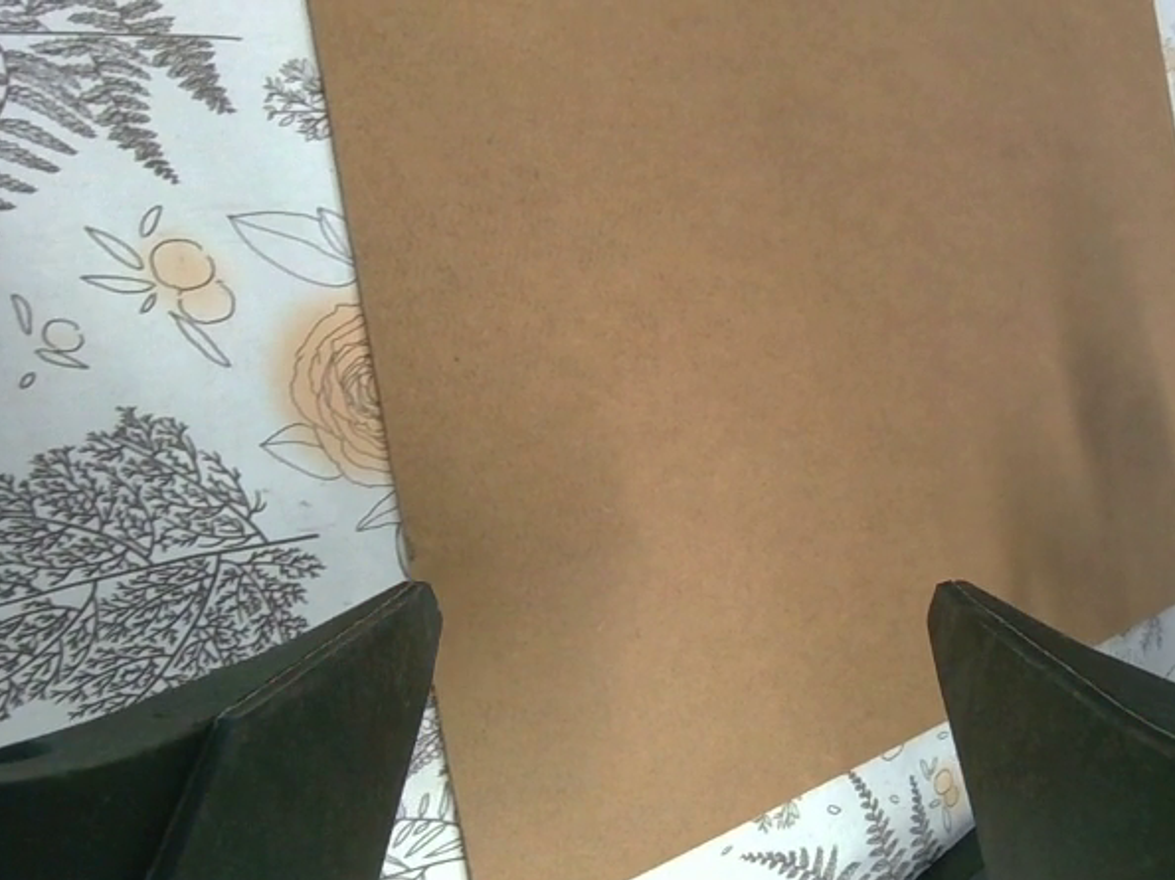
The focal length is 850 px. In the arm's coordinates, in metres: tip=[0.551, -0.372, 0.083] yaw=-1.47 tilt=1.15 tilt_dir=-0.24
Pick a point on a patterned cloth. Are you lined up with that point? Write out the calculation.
Patterned cloth: at (127, 489)
Spot straight below the gripper: (535, 598)
Error right in the picture ≈ -0.082 m
Error up in the picture ≈ 0.017 m
Picture right, in the arm's axes = (cos(yaw), sin(yaw)) = (cos(-1.47), sin(-1.47)) = (0.101, -0.995)
Picture up, in the arm's axes = (-sin(yaw), cos(yaw)) = (0.995, 0.101)
Move = error right · picture right + error up · picture up = -0.082 · (0.101, -0.995) + 0.017 · (0.995, 0.101) = (0.009, 0.083) m
Target = tip + move = (0.551, -0.372) + (0.009, 0.083) = (0.560, -0.289) m
Distance to move = √(0.009² + 0.083²) = 0.083 m
Lined up (within 0.02 m)? 0.083 ≥ 0.02, so no
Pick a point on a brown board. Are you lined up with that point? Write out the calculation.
Brown board: at (786, 311)
Spot straight below the gripper: (535, 598)
Error right in the picture ≈ 0.075 m
Error up in the picture ≈ 0.085 m
Picture right, in the arm's axes = (cos(yaw), sin(yaw)) = (cos(-1.47), sin(-1.47)) = (0.101, -0.995)
Picture up, in the arm's axes = (-sin(yaw), cos(yaw)) = (0.995, 0.101)
Move = error right · picture right + error up · picture up = 0.075 · (0.101, -0.995) + 0.085 · (0.995, 0.101) = (0.092, -0.066) m
Target = tip + move = (0.551, -0.372) + (0.092, -0.066) = (0.643, -0.438) m
Distance to move = √(0.092² + (-0.066)²) = 0.113 m
Lined up (within 0.02 m)? 0.113 ≥ 0.02, so no
